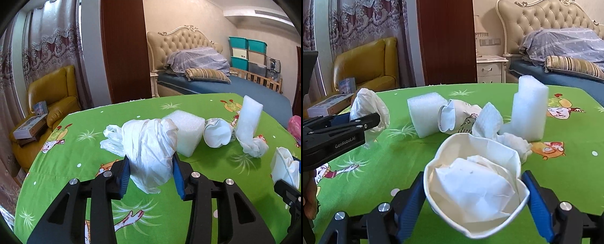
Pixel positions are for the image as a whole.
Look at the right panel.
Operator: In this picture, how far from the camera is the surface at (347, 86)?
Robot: From the lens, the surface at (347, 86) is about 132.0 centimetres away.
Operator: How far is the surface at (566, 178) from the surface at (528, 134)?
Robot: Going straight from the surface at (566, 178) to the surface at (528, 134) covers 8.5 centimetres.
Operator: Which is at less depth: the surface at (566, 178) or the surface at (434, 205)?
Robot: Of the surface at (566, 178) and the surface at (434, 205), the camera is closer to the surface at (434, 205).
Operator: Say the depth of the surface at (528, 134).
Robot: The surface at (528, 134) appears at a camera distance of 21.9 centimetres.
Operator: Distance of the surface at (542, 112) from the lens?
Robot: The camera sees the surface at (542, 112) at a depth of 20.3 centimetres.
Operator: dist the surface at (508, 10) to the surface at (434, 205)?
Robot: Taking depth into account, the surface at (508, 10) and the surface at (434, 205) are 206.2 centimetres apart.
